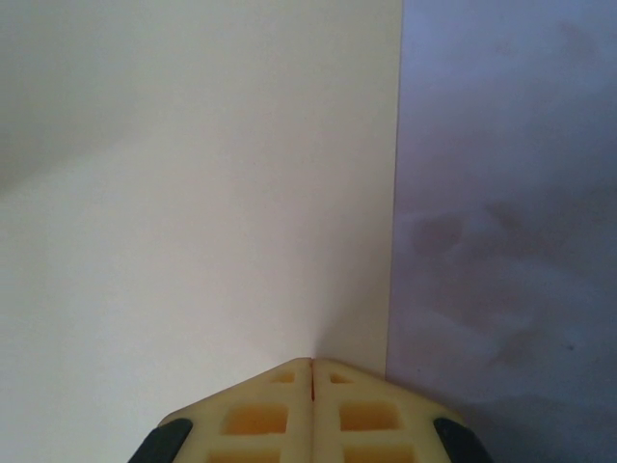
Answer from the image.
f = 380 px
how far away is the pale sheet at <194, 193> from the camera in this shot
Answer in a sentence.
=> That's 10.9 cm.
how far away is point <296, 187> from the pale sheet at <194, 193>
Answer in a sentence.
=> It comes to 3.9 cm.
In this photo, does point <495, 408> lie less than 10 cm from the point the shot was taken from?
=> yep
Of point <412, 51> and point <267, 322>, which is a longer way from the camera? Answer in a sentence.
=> Point <267, 322>, it's more distant.
